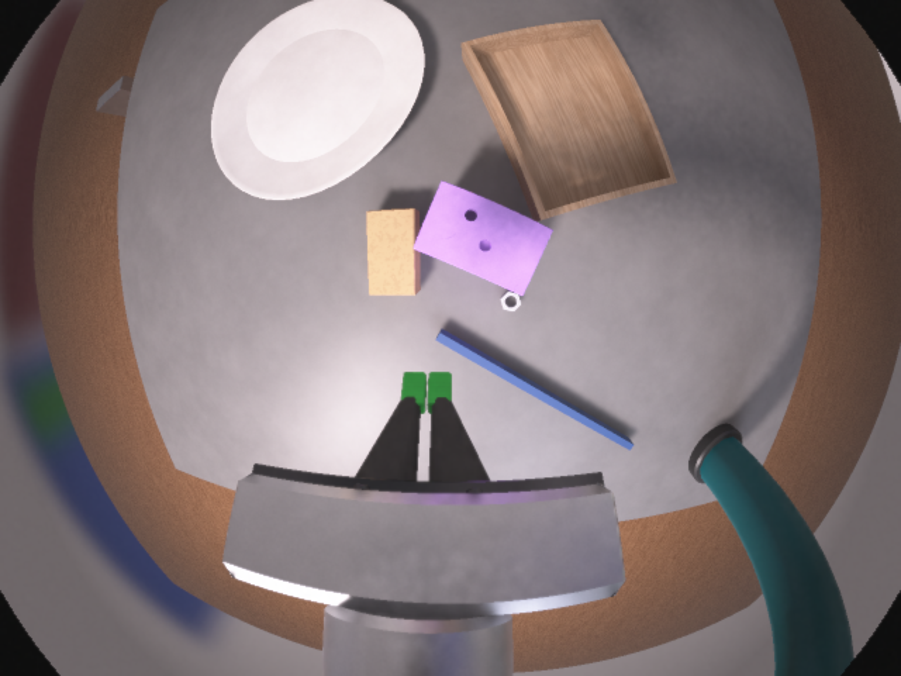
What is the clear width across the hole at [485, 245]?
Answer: about 8 mm
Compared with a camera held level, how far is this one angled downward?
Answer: about 72 degrees
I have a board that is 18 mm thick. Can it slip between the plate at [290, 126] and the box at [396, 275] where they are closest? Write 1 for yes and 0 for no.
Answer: 1
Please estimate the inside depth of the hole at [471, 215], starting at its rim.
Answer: about 13 mm
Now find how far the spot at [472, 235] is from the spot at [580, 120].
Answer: about 162 mm
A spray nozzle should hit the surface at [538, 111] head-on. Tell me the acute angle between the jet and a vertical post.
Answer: about 0 degrees
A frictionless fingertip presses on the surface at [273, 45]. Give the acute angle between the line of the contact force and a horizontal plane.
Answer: about 68 degrees
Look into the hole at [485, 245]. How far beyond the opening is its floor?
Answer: about 5 mm
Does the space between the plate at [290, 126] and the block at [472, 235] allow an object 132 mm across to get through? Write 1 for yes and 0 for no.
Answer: 0
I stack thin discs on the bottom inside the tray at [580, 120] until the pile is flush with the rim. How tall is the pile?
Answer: about 25 mm
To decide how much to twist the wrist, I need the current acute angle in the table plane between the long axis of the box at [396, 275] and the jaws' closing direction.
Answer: about 90 degrees
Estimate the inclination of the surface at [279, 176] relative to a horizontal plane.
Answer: about 23 degrees
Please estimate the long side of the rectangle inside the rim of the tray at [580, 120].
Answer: about 161 mm
